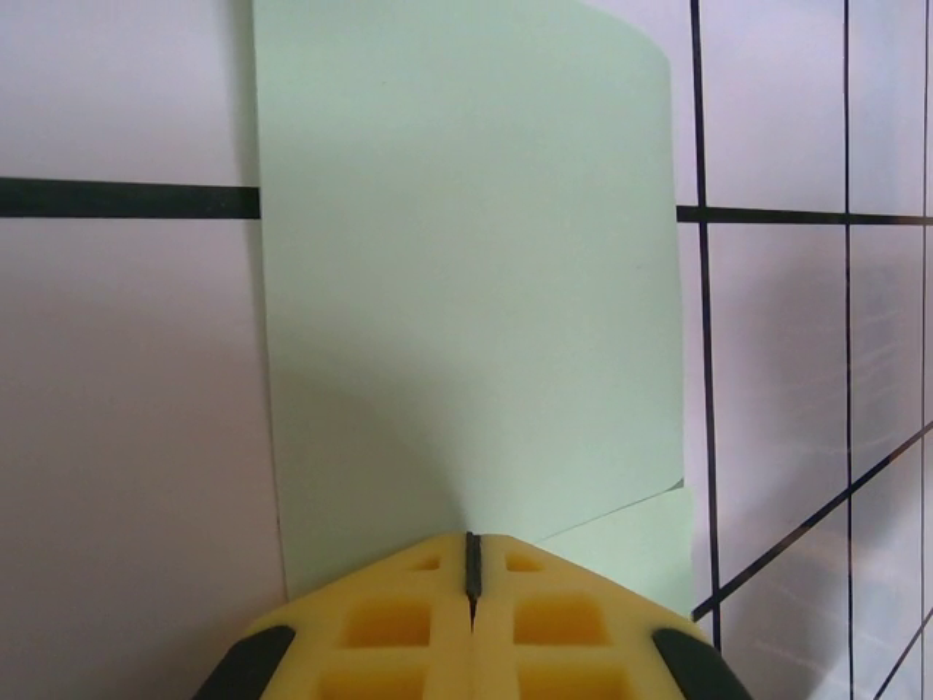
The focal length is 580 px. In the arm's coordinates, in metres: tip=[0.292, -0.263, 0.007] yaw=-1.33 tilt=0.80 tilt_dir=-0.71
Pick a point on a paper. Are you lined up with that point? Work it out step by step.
Paper: at (467, 292)
Spot straight below the gripper: (459, 557)
Error right in the picture: about 0.002 m
Error up in the picture: about 0.044 m
Picture right, in the arm's axes = (cos(yaw), sin(yaw)) = (cos(-1.33), sin(-1.33)) = (0.238, -0.971)
Picture up, in the arm's axes = (-sin(yaw), cos(yaw)) = (0.971, 0.238)
Move = error right * picture right + error up * picture up = 0.002 * (0.238, -0.971) + 0.044 * (0.971, 0.238) = (0.043, 0.009) m
Goal = tip + move = (0.292, -0.263) + (0.043, 0.009) = (0.335, -0.254) m
Distance to move = sqrt(0.043^2 + 0.009^2) = 0.044 m
Lined up (within 0.02 m)? 0.044 >= 0.02, so no
